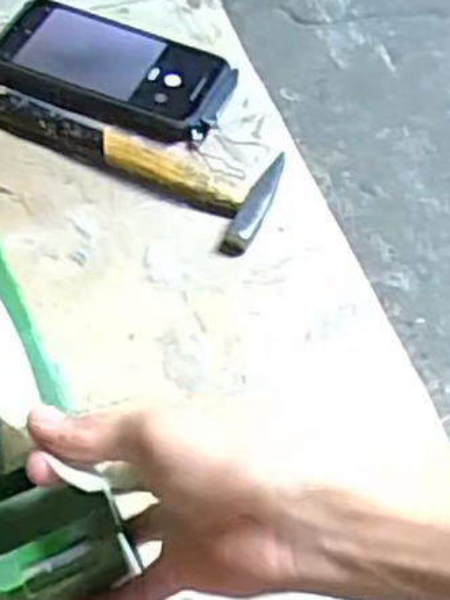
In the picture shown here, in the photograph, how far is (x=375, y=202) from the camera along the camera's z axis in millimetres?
1669

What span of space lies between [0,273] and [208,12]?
1.109 feet

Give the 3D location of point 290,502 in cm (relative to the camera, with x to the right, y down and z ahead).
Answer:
(2.3, 7.2, 33.6)

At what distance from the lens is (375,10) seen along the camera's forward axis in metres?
2.012

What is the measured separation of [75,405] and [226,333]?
0.324 ft

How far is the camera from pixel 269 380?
0.538 metres

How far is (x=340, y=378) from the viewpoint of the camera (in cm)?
54.0

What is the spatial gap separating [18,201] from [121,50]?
0.144 metres

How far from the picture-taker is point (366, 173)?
172.0cm

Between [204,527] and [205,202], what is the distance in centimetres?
30.2

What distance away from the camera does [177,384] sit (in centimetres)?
53.7

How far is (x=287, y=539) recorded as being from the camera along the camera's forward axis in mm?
336

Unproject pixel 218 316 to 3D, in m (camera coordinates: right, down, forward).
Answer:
(-0.004, 0.010, 0.569)

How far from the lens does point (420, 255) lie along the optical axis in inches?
63.30

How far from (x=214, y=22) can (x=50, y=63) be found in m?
0.135

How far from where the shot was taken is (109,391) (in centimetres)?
53.4

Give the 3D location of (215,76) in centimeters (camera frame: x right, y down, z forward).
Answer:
(-0.7, -15.9, 67.2)
